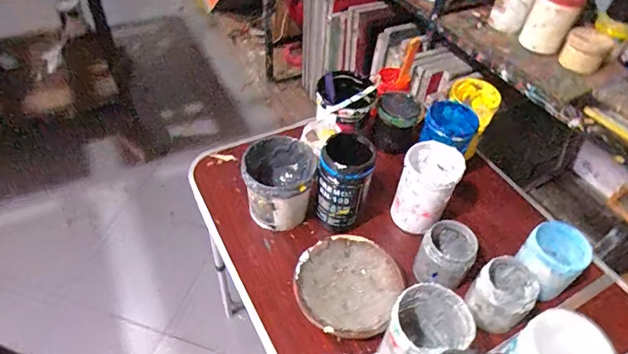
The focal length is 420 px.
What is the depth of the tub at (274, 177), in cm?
74.3
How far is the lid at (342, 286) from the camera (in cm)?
67.4
